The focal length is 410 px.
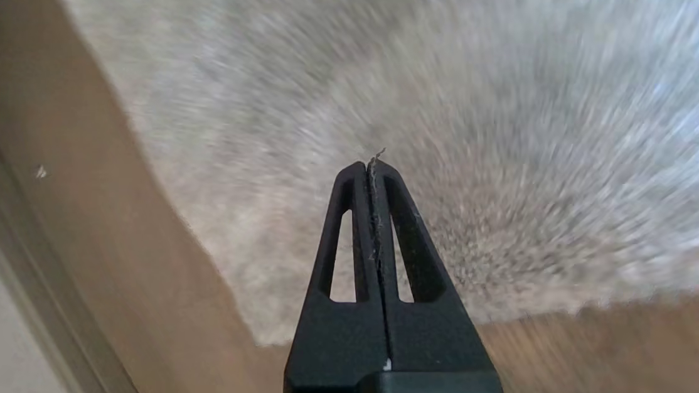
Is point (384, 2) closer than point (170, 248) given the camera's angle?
Yes

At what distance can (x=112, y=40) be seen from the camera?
10.63 inches

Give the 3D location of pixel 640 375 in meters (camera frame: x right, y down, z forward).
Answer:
(0.110, 0.067, 0.157)

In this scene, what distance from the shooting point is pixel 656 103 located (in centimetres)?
11.7

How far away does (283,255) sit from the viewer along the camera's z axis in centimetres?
24.7

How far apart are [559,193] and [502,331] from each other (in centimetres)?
7.7

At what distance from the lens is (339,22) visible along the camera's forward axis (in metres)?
0.165

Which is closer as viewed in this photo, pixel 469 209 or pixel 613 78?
pixel 613 78

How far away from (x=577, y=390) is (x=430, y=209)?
9.9 centimetres

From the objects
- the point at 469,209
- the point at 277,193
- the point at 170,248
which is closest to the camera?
the point at 469,209

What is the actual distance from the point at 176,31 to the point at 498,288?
217 millimetres

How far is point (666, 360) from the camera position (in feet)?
0.491

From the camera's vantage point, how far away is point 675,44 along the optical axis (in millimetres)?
110

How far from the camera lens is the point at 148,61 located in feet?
0.834

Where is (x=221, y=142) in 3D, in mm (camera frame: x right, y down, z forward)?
(-78, -33, 241)

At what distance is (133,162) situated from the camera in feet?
1.099

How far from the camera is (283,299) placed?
0.268 m

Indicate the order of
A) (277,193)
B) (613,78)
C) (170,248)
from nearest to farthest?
(613,78)
(277,193)
(170,248)

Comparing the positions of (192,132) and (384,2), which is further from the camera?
(192,132)

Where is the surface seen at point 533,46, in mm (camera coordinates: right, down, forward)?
(58, -47, 129)

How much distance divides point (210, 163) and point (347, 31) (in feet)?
0.442

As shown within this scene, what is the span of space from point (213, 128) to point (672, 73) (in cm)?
21.4

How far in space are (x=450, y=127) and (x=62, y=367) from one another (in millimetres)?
632
